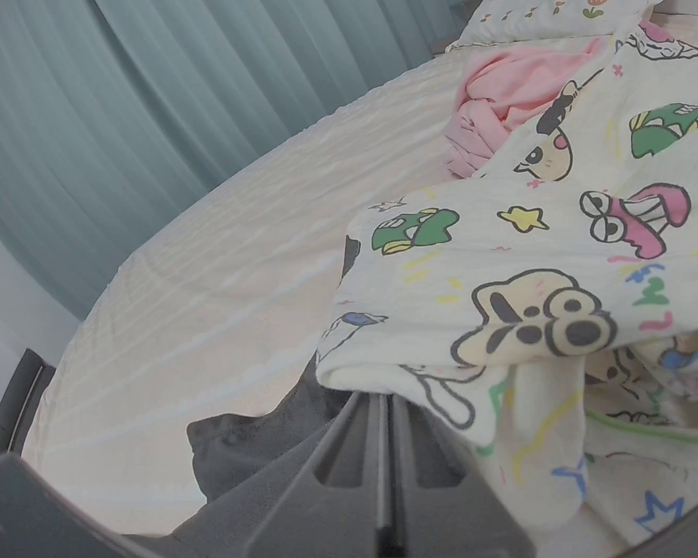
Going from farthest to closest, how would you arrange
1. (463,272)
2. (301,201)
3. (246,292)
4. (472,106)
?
(301,201) → (246,292) → (472,106) → (463,272)

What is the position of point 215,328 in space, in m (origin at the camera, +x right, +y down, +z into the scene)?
(-0.139, 0.053, 0.275)

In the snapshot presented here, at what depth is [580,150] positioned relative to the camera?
10.2 cm

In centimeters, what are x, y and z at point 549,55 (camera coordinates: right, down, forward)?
(14.4, -15.9, 12.4)

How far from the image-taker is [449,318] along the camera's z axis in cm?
8.3

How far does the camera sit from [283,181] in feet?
1.66

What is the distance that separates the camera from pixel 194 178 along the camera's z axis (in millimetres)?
1199

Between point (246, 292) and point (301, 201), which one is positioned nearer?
point (246, 292)

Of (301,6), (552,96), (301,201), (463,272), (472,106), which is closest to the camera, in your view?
(463,272)

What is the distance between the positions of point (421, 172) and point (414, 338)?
0.769 feet

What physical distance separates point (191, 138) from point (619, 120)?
1456mm

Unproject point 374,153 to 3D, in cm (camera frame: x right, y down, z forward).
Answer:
(3.5, -18.0, 36.5)

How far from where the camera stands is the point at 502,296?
0.258 ft

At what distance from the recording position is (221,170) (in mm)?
1213

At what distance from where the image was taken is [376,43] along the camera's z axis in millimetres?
920

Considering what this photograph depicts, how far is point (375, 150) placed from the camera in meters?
0.37

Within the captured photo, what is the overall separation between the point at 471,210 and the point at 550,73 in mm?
130

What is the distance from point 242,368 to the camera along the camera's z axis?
0.703 feet

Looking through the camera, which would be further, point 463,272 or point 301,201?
point 301,201

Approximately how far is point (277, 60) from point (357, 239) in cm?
122.0

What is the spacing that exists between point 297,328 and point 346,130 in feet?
1.62

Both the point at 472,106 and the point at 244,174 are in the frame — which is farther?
the point at 244,174

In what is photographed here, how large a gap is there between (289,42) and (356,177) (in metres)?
1.04
